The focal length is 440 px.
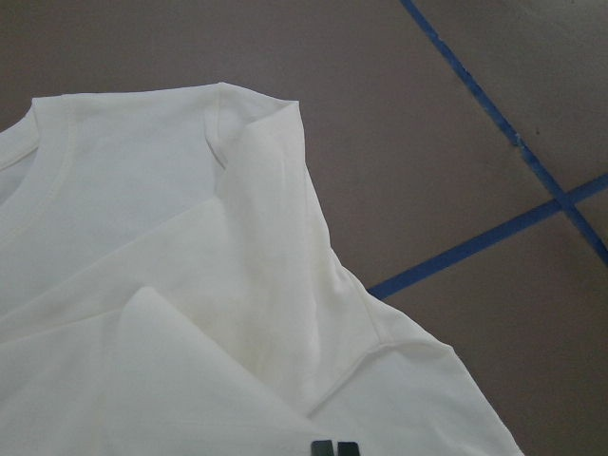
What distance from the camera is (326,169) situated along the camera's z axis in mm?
320

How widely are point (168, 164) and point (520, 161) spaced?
10.22 inches

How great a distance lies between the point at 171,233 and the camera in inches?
11.39

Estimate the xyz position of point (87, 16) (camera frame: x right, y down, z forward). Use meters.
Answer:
(-0.180, -0.178, 0.366)

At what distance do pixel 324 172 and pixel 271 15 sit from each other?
162 mm

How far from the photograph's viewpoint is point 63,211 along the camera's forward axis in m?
0.291

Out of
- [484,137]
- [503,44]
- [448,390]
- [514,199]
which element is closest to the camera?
[448,390]

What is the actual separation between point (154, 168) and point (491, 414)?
0.874 feet

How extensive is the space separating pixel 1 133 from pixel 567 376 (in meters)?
0.411

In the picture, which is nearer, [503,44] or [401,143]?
[401,143]

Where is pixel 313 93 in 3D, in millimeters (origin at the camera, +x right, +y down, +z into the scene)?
(7, -108, 348)

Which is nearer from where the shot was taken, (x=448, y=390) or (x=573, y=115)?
(x=448, y=390)

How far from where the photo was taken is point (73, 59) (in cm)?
34.6

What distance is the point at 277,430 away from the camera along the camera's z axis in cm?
21.5

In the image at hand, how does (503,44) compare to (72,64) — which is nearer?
(72,64)

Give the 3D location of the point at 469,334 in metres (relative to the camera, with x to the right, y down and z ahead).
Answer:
(0.103, 0.065, 0.276)

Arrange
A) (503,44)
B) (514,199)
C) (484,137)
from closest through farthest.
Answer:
(514,199), (484,137), (503,44)

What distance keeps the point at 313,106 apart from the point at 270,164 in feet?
0.305

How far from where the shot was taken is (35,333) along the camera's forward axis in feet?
0.839

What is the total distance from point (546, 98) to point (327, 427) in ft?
1.017

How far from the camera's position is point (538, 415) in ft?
0.846

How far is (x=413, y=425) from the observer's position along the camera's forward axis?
0.251m

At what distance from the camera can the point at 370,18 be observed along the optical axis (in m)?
0.387
